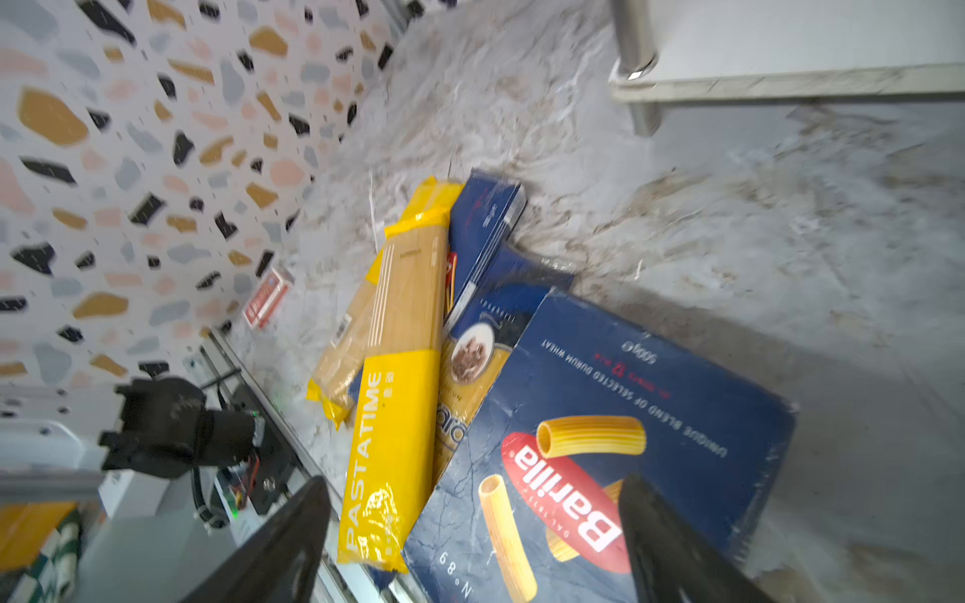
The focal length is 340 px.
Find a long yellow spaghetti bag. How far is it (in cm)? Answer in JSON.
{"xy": [390, 461], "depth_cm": 27.4}
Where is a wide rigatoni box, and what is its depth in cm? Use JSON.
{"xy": [604, 405], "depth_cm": 19.5}
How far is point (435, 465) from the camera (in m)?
0.29
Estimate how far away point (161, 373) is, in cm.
62.5
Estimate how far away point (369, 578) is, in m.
0.30
